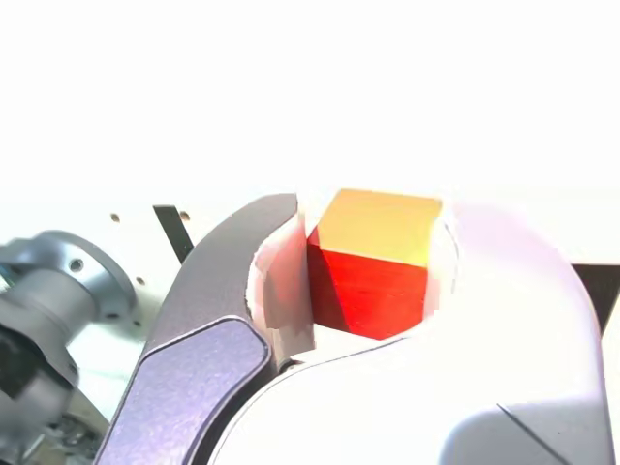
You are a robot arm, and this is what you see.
**is point (170, 108) behind point (134, 299) depth-wise
(Y/N)**
N

**how far is it point (303, 90) to point (524, 30)
[m] Number only.**
0.100

**Need depth of point (57, 169) from the camera. [m] Number only.**
0.276

